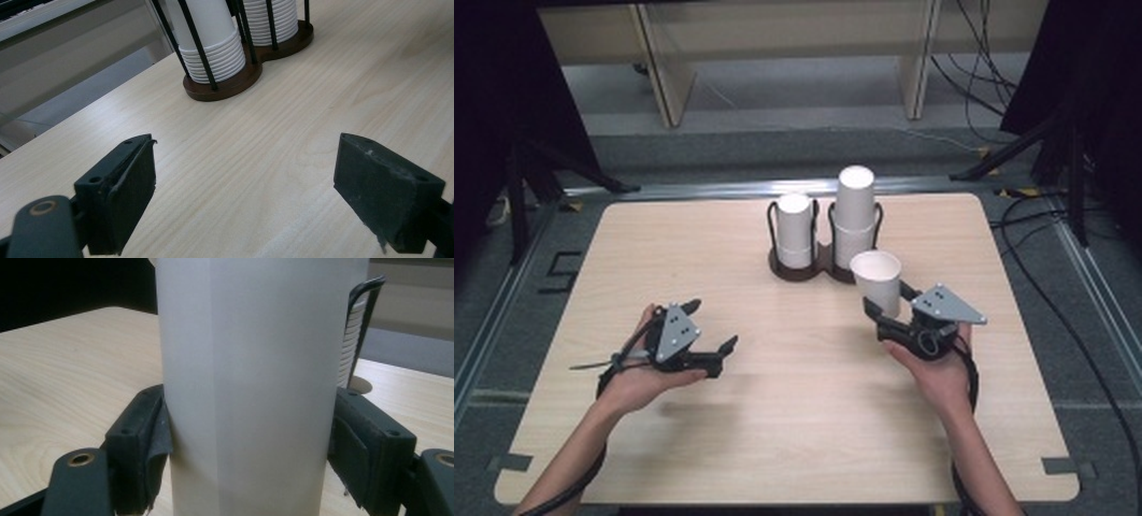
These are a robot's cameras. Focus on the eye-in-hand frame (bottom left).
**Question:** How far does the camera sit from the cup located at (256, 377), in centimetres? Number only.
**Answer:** 6.4

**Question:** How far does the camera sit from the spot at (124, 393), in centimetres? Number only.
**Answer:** 30.5

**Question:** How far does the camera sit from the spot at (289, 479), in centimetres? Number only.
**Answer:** 7.4

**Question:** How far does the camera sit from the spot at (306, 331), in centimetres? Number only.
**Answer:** 6.4

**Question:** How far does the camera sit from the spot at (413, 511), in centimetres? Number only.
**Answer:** 6.5

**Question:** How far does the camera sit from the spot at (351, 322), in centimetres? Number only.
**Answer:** 20.0

